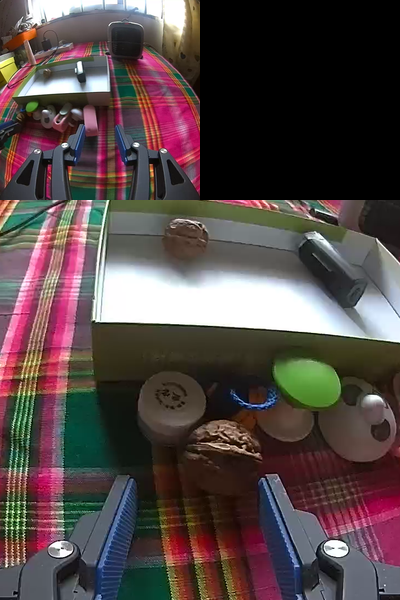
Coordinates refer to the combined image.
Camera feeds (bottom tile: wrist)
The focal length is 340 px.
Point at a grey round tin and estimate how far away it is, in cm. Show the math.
Location: (170, 405)
Edge pixels: (143, 431), (195, 379)
Size in pixels = sqrt((195 - 143)^2 + (431 - 379)^2) = 74 px
Physical size ≈ 3.0 cm
Distance = focal length * physical size / size in pixels = 340 * 3.0 / 74 = 13.8 cm
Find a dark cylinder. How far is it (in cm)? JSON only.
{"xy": [332, 274], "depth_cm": 22.6}
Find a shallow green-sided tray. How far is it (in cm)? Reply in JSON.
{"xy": [251, 349], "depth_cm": 14.7}
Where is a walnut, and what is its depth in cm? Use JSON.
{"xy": [186, 239], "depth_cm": 20.8}
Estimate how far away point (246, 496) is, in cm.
13.6
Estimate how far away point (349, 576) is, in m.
0.065
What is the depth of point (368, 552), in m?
0.128
